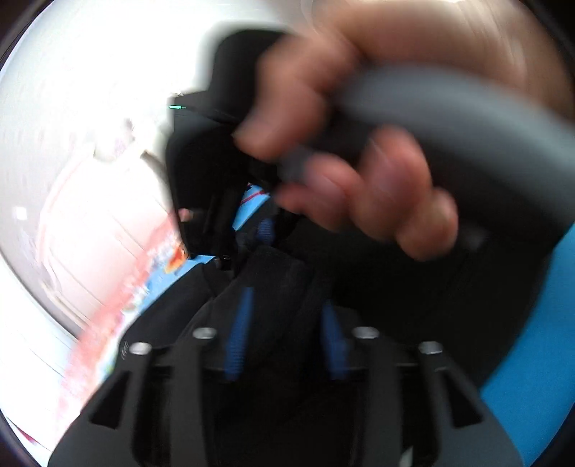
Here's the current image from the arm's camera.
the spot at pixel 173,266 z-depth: 0.470m
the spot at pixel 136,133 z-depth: 0.640m
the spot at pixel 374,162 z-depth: 0.058m
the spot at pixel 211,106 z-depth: 0.069m
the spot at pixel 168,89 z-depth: 0.647m
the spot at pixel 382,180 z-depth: 0.058m
